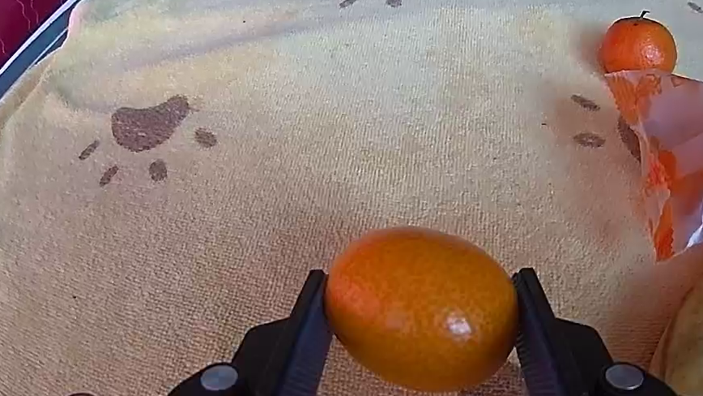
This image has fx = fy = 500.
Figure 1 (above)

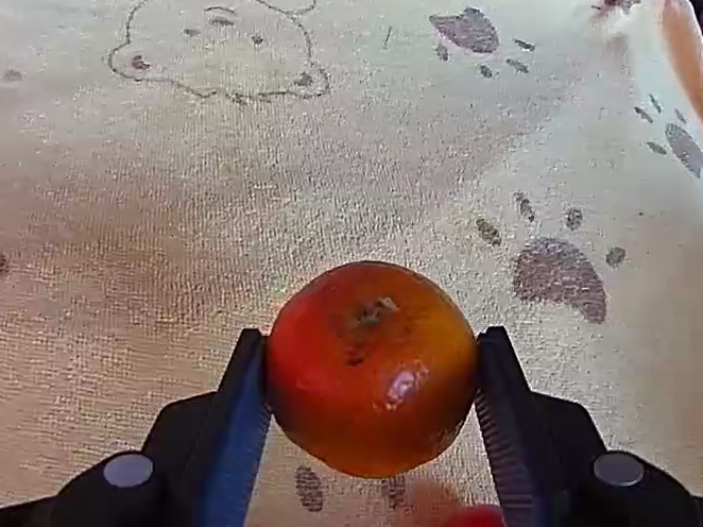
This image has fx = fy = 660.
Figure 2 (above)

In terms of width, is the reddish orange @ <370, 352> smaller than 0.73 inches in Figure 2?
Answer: No.
